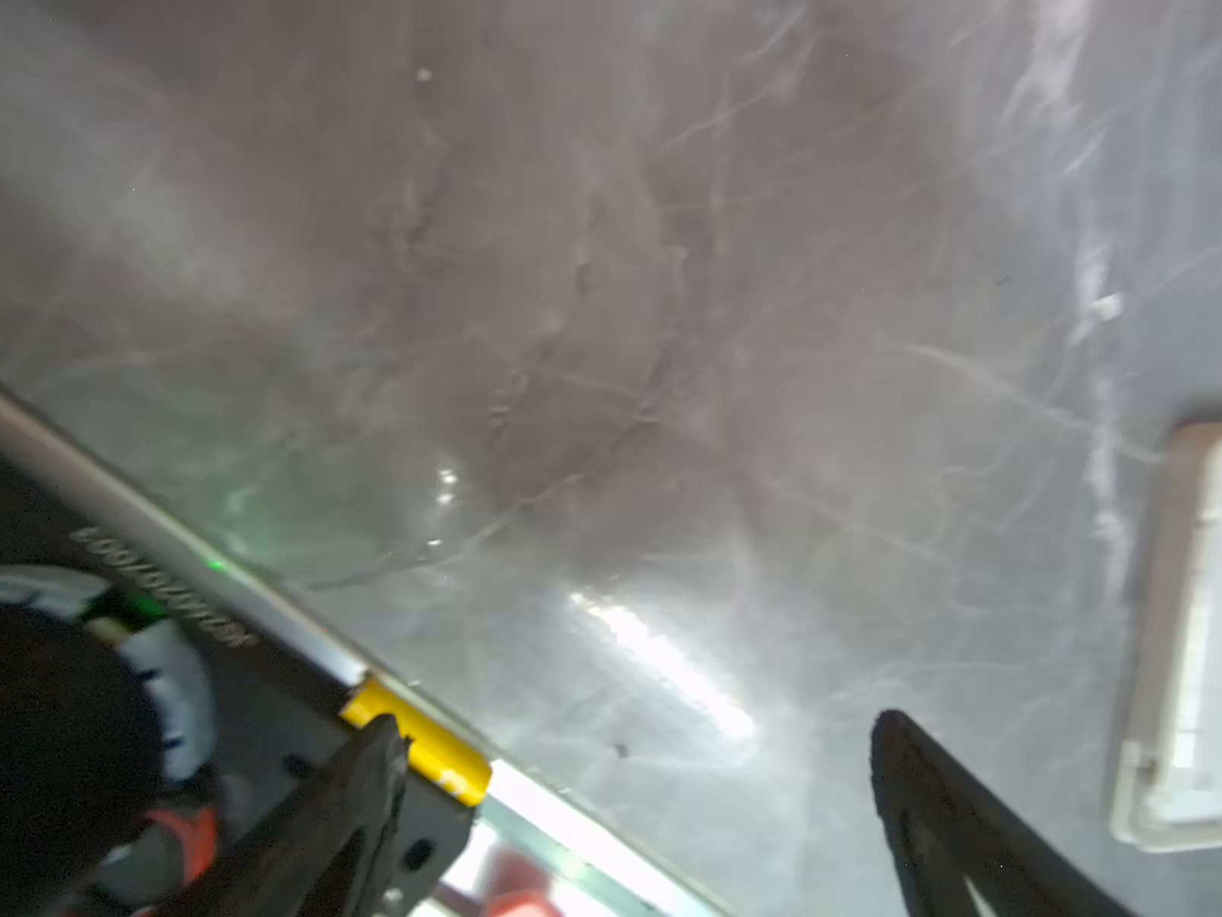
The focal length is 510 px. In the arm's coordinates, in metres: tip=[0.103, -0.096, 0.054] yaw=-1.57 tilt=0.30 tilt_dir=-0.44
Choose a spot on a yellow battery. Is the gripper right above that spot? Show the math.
Yellow battery: at (441, 756)
Going straight down, the gripper lands at: (611, 613)
Error right in the picture ≈ -0.046 m
Error up in the picture ≈ -0.033 m
Picture right, in the arm's axes = (cos(yaw), sin(yaw)) = (cos(-1.57), sin(-1.57)) = (0.001, -1.000)
Picture up, in the arm's axes = (-sin(yaw), cos(yaw)) = (1.000, 0.001)
Move = error right × picture right + error up × picture up = -0.046 × (0.001, -1.000) + (-0.033) × (1.000, 0.001) = (-0.033, 0.046) m
Target = tip + move = (0.103, -0.096) + (-0.033, 0.046) = (0.070, -0.050) m
Distance to move = √((-0.033)² + 0.046²) = 0.057 m
Lined up (within 0.02 m)? 0.057 ≥ 0.02, so no
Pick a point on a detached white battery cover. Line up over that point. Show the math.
Detached white battery cover: at (1220, 695)
Going straight down, the gripper lands at: (611, 613)
Error right in the picture ≈ 0.173 m
Error up in the picture ≈ -0.025 m
Picture right, in the arm's axes = (cos(yaw), sin(yaw)) = (cos(-1.57), sin(-1.57)) = (0.001, -1.000)
Picture up, in the arm's axes = (-sin(yaw), cos(yaw)) = (1.000, 0.001)
Move = error right × picture right + error up × picture up = 0.173 × (0.001, -1.000) + (-0.025) × (1.000, 0.001) = (-0.025, -0.173) m
Target = tip + move = (0.103, -0.096) + (-0.025, -0.173) = (0.078, -0.269) m
Distance to move = √((-0.025)² + (-0.173)²) = 0.175 m
Lined up to begin with (within 0.02 m)? 0.175 ≥ 0.02, so no
